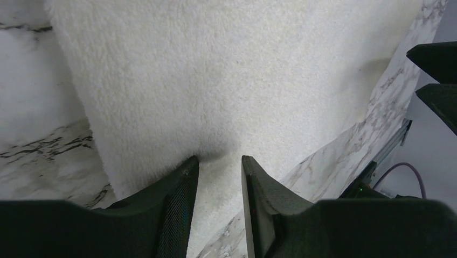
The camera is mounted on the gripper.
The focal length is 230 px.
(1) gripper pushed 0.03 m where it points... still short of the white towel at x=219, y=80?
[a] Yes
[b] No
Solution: [b]
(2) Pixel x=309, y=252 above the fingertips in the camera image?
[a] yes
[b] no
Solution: [b]
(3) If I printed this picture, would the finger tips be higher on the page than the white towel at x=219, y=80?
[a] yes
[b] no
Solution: [b]
